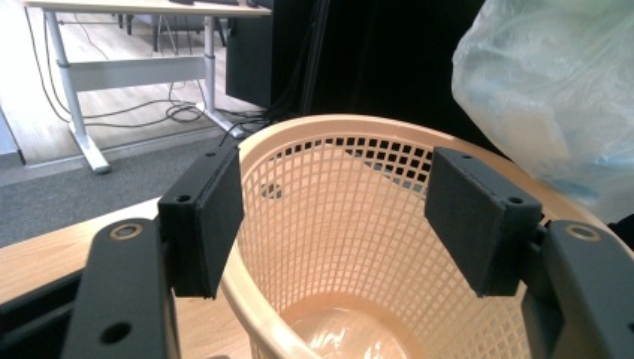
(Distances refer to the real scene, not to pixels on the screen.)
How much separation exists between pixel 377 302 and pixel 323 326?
6.9cm

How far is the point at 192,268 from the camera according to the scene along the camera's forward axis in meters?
0.081

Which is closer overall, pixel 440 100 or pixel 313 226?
pixel 313 226

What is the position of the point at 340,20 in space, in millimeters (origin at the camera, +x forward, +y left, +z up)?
(1580, -113, 780)

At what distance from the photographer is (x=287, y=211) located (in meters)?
0.313

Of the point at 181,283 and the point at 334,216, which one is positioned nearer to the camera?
the point at 181,283

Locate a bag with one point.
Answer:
(554, 90)

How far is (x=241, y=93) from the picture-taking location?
7.195 feet

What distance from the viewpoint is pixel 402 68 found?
1.462 metres

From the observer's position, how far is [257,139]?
0.804 ft

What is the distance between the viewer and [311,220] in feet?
1.123

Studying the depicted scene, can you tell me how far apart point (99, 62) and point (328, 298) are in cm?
179.3

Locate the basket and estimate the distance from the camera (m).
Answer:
[335,217], 0.356 m

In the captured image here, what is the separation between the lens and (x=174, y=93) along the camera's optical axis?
2.408 meters

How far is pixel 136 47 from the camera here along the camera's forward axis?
305.2 cm

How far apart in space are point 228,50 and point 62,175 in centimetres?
117.9

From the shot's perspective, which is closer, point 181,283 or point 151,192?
point 181,283

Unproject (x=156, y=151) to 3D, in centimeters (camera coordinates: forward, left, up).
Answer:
(176.3, 87.7, 15.2)

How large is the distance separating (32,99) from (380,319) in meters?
2.501
